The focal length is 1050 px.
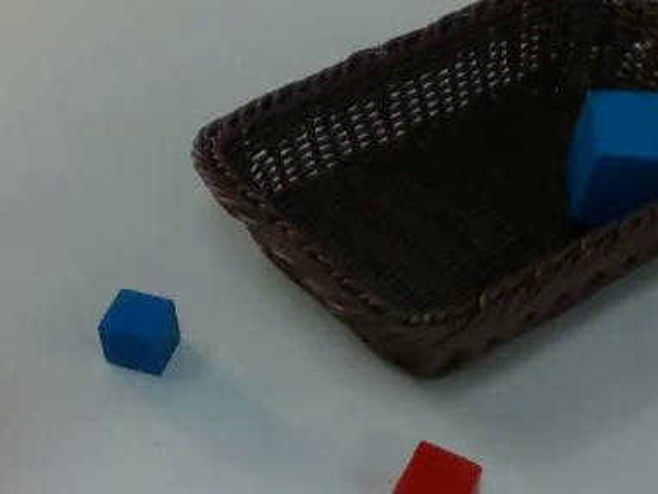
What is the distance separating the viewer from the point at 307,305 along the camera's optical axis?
0.548 meters

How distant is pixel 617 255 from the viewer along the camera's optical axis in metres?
0.502

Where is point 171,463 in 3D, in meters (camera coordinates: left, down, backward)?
(0.072, 0.099, -0.470)

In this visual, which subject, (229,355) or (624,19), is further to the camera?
(624,19)

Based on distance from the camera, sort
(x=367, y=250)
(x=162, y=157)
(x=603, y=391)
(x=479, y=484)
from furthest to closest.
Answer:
1. (x=162, y=157)
2. (x=367, y=250)
3. (x=603, y=391)
4. (x=479, y=484)

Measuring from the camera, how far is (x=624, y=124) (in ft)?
1.813

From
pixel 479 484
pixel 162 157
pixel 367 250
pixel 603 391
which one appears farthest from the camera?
pixel 162 157

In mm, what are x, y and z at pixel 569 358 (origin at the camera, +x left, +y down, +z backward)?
(-118, 56, -526)

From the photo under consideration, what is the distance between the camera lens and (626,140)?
54.4cm

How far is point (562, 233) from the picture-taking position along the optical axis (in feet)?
1.874

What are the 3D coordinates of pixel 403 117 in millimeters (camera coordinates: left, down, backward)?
(-42, -74, -617)

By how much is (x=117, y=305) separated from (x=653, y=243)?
10.29 inches

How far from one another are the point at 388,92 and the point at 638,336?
0.190 meters

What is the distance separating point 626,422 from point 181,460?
0.207m

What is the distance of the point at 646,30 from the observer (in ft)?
2.090

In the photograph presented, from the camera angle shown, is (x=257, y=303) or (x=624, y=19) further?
(x=624, y=19)

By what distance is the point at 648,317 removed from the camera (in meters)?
0.548

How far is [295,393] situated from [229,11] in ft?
1.157

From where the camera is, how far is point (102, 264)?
0.566 m

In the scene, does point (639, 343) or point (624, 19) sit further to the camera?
point (624, 19)

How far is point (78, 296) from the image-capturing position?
0.547 metres

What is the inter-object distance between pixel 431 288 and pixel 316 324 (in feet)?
0.201
